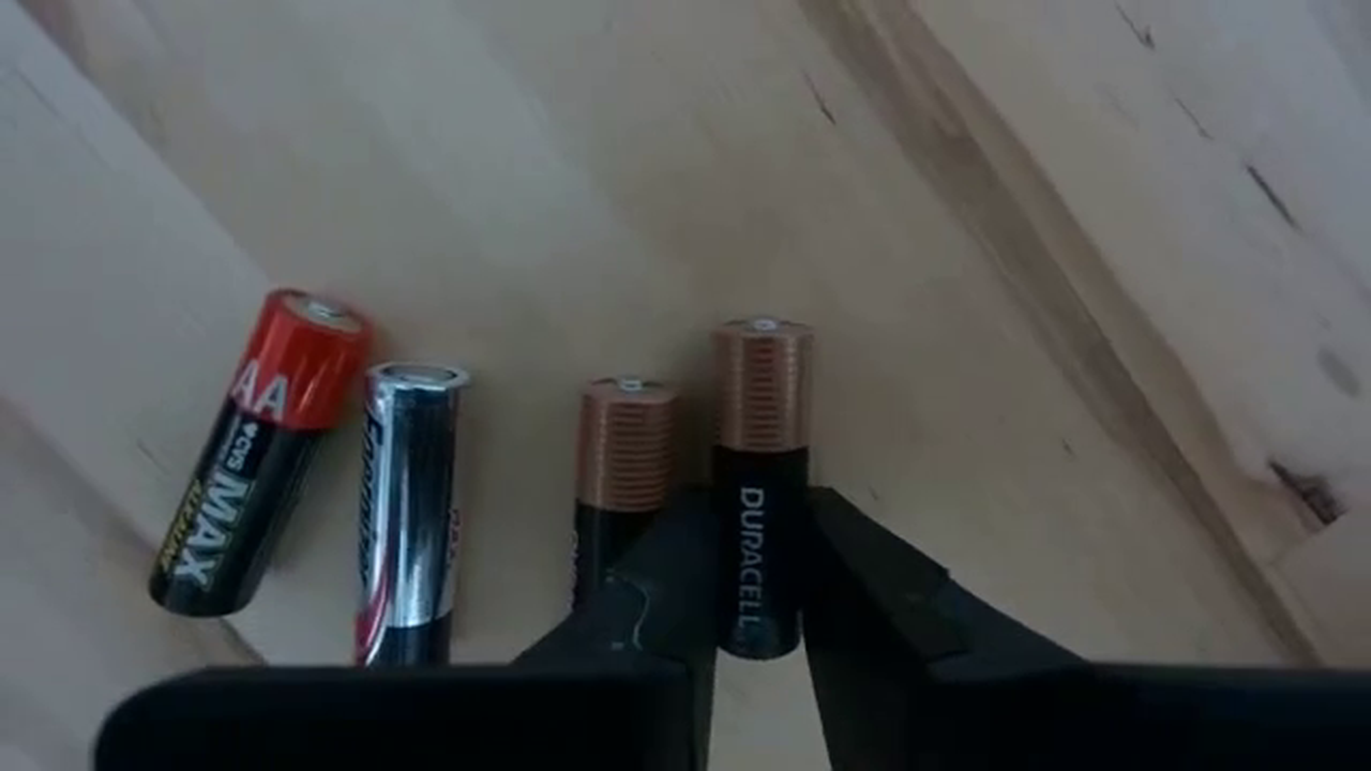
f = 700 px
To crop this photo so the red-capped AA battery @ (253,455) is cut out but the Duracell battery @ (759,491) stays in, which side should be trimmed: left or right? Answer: Left
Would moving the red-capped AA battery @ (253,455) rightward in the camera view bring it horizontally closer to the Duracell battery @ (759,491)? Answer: Yes
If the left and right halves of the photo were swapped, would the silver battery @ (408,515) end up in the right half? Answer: Yes
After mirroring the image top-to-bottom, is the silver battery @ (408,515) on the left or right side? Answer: Left
